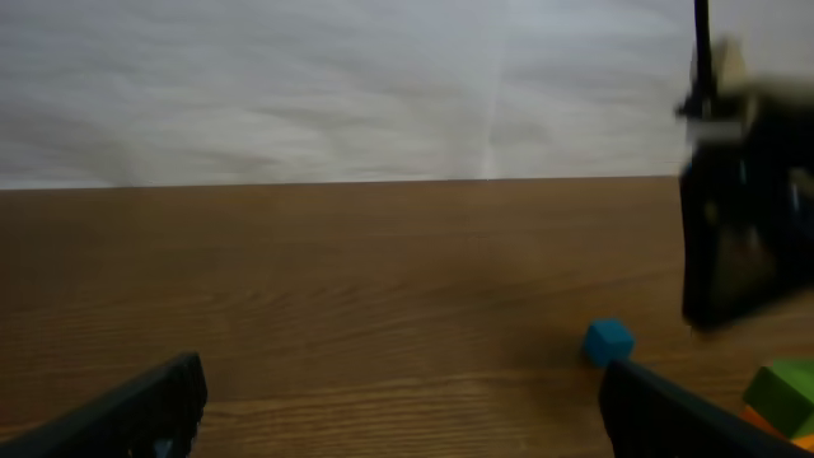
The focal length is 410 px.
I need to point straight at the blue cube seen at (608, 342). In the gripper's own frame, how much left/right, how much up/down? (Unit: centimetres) Right 15.8 cm, down 15.5 cm.
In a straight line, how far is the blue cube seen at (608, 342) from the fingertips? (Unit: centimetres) Around 29.5 cm.
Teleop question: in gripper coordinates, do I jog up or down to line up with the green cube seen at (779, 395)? Down.
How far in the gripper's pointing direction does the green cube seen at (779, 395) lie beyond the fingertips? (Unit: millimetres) Around 97 mm.
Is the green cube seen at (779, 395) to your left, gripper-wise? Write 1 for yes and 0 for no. 0
